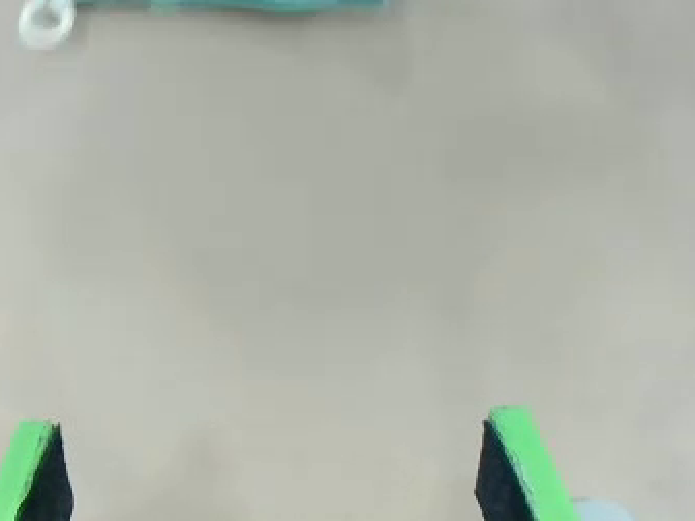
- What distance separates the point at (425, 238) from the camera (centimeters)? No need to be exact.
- 34 cm.
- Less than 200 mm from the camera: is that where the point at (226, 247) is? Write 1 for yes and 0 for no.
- 0
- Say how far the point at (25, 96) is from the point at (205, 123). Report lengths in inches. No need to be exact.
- 4 in.
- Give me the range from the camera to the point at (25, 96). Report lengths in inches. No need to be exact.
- 14 in.
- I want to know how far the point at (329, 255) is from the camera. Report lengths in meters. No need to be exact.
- 0.33 m.
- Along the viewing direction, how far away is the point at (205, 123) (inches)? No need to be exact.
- 14 in.
